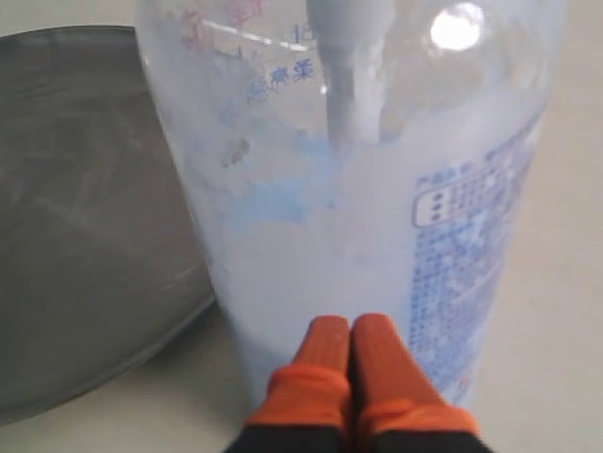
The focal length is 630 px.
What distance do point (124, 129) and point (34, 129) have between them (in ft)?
0.17

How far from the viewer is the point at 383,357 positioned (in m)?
0.10

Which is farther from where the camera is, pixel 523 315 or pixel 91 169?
pixel 91 169

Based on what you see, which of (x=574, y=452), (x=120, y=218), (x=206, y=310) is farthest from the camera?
(x=120, y=218)

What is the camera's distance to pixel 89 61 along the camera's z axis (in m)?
0.40

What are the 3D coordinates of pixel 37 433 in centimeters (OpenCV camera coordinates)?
(-9.9, 7.7, 25.4)

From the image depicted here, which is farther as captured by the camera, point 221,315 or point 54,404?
point 221,315

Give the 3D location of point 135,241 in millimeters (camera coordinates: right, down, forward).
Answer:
(-78, 7, 308)

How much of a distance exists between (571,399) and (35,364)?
211mm

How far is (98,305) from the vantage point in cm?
28.7

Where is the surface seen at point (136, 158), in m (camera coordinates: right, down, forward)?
(-0.087, -0.036, 0.344)

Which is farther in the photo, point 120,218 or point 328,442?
point 120,218

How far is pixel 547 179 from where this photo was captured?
12.11 inches

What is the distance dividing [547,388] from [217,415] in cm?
12.5

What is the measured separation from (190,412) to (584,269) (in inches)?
6.86

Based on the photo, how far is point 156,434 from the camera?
9.73 inches

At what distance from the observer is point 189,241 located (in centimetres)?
30.5

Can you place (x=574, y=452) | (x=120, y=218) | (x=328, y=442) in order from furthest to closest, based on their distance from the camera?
(x=120, y=218)
(x=574, y=452)
(x=328, y=442)

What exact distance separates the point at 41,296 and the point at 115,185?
0.07m

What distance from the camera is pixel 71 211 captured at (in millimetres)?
323

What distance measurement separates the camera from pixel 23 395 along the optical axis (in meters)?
0.26

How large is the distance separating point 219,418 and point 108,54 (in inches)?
9.82

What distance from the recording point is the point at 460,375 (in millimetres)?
188
